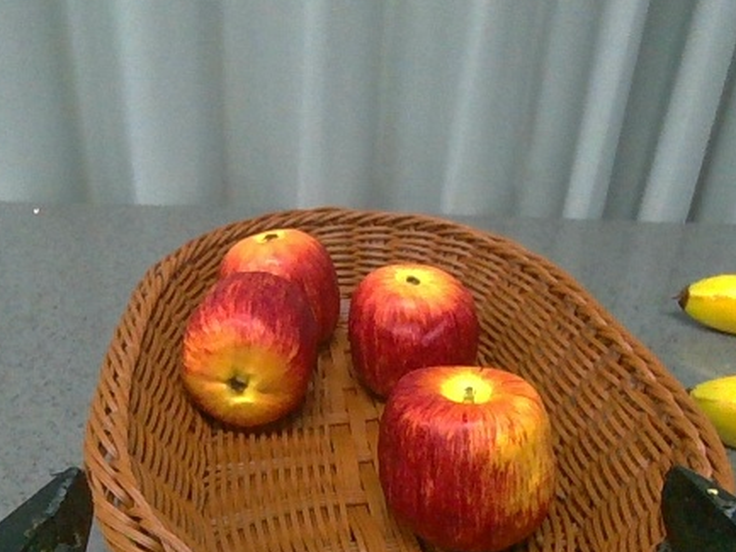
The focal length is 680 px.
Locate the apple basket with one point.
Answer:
(170,512)

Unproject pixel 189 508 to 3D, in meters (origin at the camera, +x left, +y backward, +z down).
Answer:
(0.071, -0.257, 0.092)

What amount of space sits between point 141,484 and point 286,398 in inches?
3.96

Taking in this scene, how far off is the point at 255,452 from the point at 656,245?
1.515 feet

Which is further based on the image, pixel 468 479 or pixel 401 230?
pixel 401 230

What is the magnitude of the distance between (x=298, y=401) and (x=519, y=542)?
0.389 ft

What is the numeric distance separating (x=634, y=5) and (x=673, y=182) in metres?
0.170

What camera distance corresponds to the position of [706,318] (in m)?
0.481

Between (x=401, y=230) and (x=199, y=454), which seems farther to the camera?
(x=401, y=230)

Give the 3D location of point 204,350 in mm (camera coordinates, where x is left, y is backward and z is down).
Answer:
(74, -303, 34)

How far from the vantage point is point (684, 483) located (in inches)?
3.73

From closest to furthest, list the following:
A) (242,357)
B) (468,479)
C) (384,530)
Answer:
(468,479)
(384,530)
(242,357)

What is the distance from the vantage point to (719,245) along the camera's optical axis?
0.645 meters

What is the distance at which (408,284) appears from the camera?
0.350 m

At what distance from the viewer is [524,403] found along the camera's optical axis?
24.8cm

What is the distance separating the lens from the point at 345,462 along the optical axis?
0.316m

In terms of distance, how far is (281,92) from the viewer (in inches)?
25.69

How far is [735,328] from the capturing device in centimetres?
47.7
